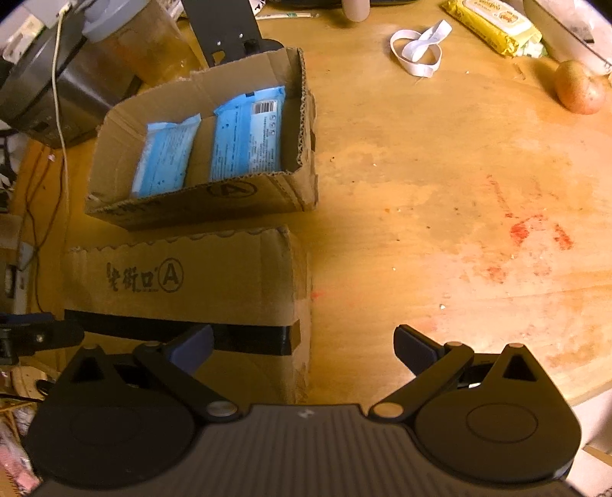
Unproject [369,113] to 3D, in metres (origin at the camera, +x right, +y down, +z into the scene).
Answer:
(0.067, -0.150, 0.261)

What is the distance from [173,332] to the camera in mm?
174

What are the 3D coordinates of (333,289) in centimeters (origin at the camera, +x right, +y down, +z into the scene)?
(2.5, 2.7, 24.7)

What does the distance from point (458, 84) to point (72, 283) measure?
1.503ft

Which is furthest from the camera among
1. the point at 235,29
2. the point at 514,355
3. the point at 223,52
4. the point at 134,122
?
the point at 134,122

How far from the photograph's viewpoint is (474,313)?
220 mm

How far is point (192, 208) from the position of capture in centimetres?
23.6

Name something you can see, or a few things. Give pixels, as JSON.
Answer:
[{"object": "white looped band", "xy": [416, 47]}, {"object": "yellow wipes packet", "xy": [493, 25]}, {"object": "round brownish fruit", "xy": [579, 89]}]

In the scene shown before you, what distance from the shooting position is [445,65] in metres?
0.25

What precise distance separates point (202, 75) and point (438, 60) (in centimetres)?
25.8

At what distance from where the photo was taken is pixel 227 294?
16.9cm

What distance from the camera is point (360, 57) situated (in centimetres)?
27.3

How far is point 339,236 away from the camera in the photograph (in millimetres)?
252

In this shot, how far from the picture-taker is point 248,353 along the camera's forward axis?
16.2cm

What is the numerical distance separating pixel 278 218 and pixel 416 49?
0.25 metres

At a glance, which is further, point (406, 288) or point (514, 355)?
point (406, 288)

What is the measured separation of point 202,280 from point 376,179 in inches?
6.94
